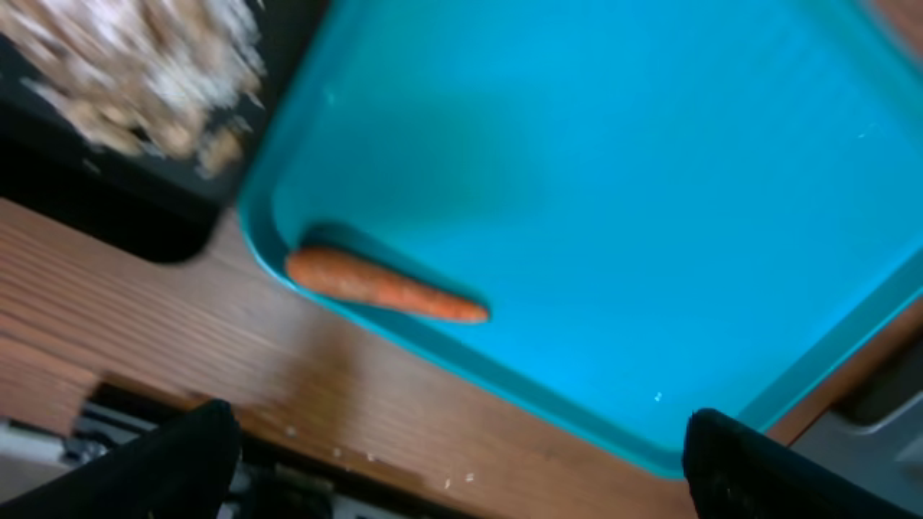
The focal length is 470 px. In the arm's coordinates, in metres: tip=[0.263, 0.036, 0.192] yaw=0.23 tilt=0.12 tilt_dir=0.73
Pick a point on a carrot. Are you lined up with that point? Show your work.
Carrot: pixel (325, 268)
Where the gripper would land: (428, 188)
Offset right in the image ≈ -0.058 m
Offset up in the image ≈ -0.039 m
Image right, in the arm's axes = (cos(yaw), sin(yaw)) = (cos(0.23), sin(0.23)) = (0.974, 0.228)
Image up, in the arm's axes = (-sin(yaw), cos(yaw)) = (-0.228, 0.974)
Move = offset right * image right + offset up * image up = -0.058 * (0.974, 0.228) + (-0.039) * (-0.228, 0.974) = (-0.048, -0.051) m
Target = tip + move = (0.263, 0.036) + (-0.048, -0.051) = (0.215, -0.015) m
Distance to move = sqrt((-0.048)^2 + (-0.051)^2) = 0.070 m
Lined up (within 0.02 m)? 0.070 >= 0.02, so no
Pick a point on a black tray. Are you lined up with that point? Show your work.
Black tray: pixel (139, 201)
Where the gripper would land: (428, 188)
Offset right in the image ≈ -0.163 m
Offset up in the image ≈ -0.004 m
Image right, in the arm's axes = (cos(yaw), sin(yaw)) = (cos(0.23), sin(0.23)) = (0.974, 0.228)
Image up, in the arm's axes = (-sin(yaw), cos(yaw)) = (-0.228, 0.974)
Move = offset right * image right + offset up * image up = -0.163 * (0.974, 0.228) + (-0.004) * (-0.228, 0.974) = (-0.158, -0.041) m
Target = tip + move = (0.263, 0.036) + (-0.158, -0.041) = (0.105, -0.005) m
Distance to move = sqrt((-0.158)^2 + (-0.041)^2) = 0.163 m
Lined up (within 0.02 m)? 0.163 >= 0.02, so no
